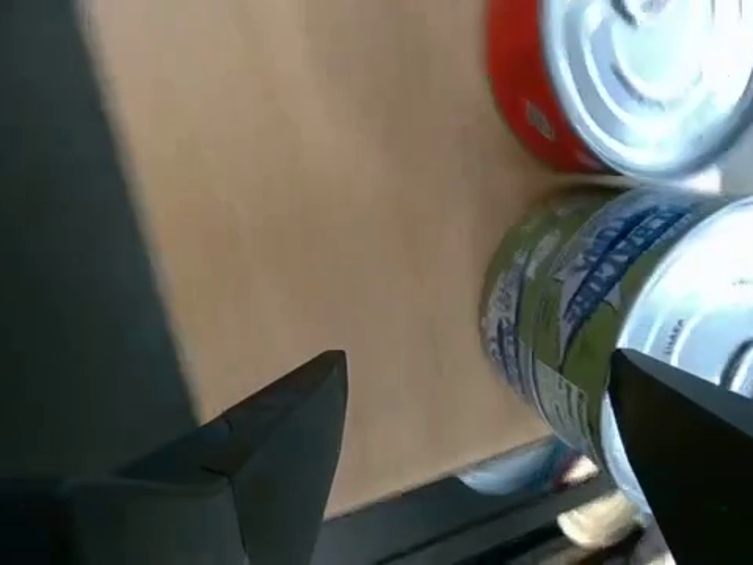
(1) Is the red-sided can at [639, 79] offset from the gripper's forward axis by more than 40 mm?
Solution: yes
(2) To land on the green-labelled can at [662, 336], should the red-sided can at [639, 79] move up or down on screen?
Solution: down
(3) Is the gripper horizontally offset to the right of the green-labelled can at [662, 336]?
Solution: no
